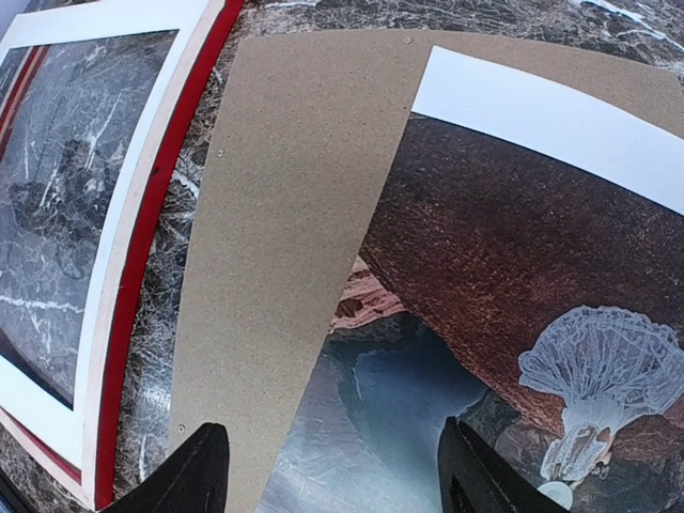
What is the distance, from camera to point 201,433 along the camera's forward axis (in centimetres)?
8.2

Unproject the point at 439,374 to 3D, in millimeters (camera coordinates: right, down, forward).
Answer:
(51, 55, 163)

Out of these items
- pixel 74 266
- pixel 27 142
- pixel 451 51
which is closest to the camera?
pixel 451 51

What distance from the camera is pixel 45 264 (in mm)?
247

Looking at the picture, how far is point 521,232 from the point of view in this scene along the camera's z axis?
0.533ft

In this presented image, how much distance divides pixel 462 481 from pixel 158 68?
31.8cm

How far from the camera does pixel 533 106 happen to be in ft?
0.553

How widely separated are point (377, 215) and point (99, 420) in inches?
8.57

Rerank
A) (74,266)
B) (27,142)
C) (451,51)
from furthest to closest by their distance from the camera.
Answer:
(27,142) > (74,266) > (451,51)

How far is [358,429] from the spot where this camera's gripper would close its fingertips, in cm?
8.2

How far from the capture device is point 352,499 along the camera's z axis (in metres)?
0.162

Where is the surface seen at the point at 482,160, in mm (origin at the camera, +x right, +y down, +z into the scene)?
(77, -49, 172)

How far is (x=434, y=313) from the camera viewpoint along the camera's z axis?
0.168m

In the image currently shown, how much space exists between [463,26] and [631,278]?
17.8cm

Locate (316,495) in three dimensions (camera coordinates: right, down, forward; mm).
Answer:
(-8, 126, 166)

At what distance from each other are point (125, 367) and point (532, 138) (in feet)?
0.926

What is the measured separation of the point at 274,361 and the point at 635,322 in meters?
0.190

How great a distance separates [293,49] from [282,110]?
0.156ft

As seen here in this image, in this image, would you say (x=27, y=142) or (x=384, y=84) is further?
(x=27, y=142)

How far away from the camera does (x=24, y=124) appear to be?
11.75 inches

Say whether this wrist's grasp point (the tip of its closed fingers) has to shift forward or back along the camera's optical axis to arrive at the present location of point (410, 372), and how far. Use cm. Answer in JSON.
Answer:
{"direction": "forward", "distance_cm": 7.3}

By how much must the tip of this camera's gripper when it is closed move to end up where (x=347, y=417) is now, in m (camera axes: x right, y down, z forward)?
(0.008, 0.027, 0.076)

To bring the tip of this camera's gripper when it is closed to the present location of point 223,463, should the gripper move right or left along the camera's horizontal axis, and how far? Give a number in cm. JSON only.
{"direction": "left", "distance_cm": 3.1}

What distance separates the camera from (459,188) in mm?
173

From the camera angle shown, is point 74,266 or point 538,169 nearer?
point 538,169

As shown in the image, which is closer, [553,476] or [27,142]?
[553,476]

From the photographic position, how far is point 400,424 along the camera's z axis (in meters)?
0.163
